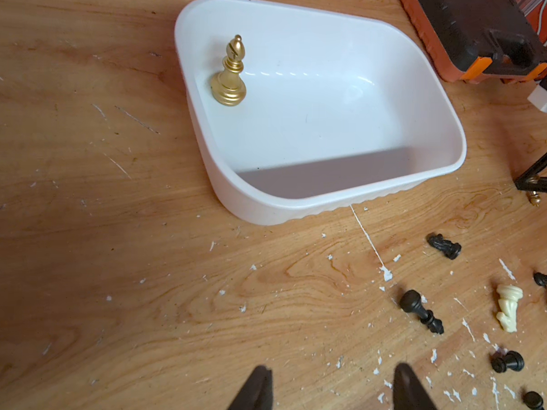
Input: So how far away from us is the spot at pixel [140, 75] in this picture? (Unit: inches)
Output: The spot at pixel [140, 75] sits about 10.4 inches away.
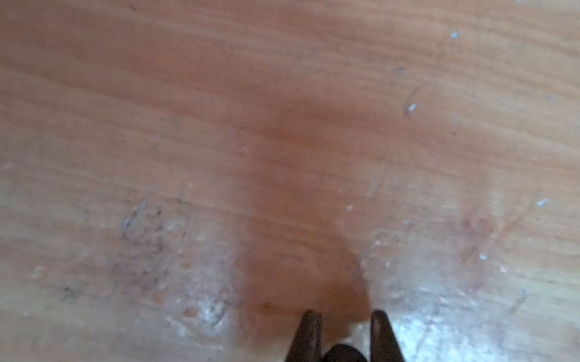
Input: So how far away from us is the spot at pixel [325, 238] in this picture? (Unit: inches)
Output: The spot at pixel [325, 238] sits about 3.9 inches away.
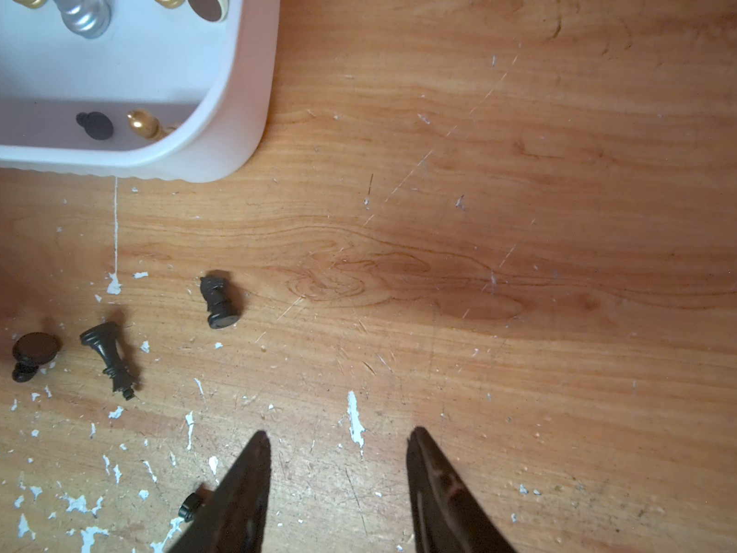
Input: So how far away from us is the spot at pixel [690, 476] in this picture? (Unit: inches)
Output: The spot at pixel [690, 476] sits about 6.6 inches away.
